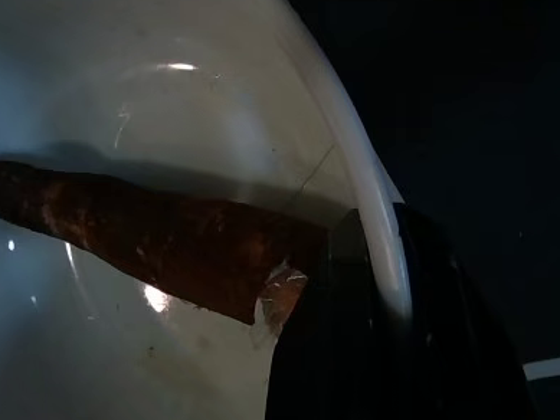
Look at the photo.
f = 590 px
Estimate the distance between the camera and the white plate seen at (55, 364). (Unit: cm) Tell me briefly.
Maybe 17.9 centimeters.

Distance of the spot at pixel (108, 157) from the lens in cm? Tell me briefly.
15.7 centimeters from the camera.

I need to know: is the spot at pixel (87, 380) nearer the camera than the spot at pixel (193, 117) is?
no

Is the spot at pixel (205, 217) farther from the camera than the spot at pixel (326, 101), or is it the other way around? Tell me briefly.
Probably the spot at pixel (205, 217).

